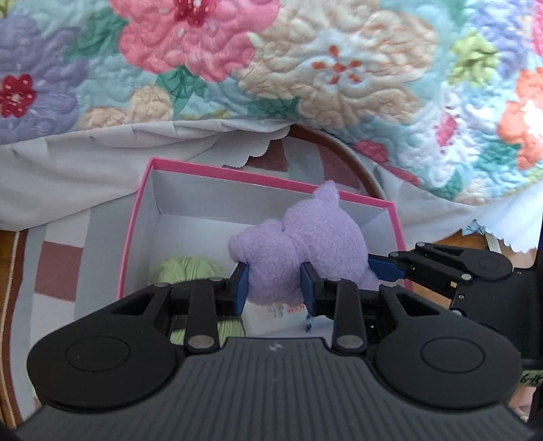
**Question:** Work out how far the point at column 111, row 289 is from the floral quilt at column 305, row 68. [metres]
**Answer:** Approx. 0.299 metres.

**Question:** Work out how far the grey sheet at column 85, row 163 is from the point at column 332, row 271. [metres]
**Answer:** Approx. 0.273 metres.

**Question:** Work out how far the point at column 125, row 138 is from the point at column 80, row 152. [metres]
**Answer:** Approx. 0.057 metres.

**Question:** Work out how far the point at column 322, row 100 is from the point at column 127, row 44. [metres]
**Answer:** Approx. 0.194 metres.

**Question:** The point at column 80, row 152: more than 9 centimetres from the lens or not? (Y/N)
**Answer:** Y.

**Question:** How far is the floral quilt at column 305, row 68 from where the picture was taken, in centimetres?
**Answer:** Approx. 18.0 centimetres.

